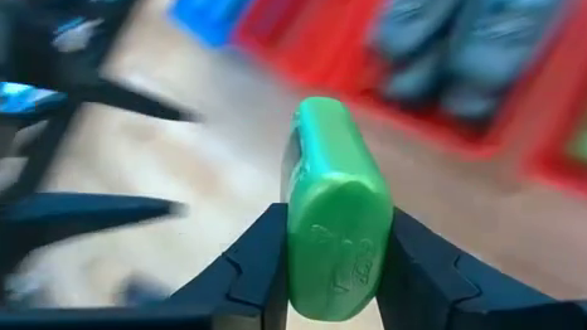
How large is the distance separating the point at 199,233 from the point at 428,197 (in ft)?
0.74

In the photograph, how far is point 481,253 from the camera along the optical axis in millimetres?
253

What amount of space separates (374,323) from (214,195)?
196 millimetres

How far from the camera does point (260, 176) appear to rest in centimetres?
37.6

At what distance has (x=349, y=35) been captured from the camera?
0.35m

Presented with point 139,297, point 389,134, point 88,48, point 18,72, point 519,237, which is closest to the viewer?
point 18,72

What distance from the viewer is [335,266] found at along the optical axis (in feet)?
0.28

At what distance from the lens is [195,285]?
6.5 cm

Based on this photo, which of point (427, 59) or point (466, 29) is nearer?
point (466, 29)

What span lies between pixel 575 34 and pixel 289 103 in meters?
0.23

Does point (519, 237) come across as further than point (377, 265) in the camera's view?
Yes

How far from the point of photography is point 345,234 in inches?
3.30

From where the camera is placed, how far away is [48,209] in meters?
0.18

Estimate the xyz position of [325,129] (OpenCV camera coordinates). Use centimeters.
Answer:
(0.8, -0.9, 10.4)

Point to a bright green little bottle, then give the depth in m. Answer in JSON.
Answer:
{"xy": [331, 214], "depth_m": 0.082}

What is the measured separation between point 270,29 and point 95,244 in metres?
0.34

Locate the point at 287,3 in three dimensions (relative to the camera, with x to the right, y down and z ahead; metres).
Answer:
(-0.005, -0.146, 0.367)

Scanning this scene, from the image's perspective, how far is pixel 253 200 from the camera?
373mm
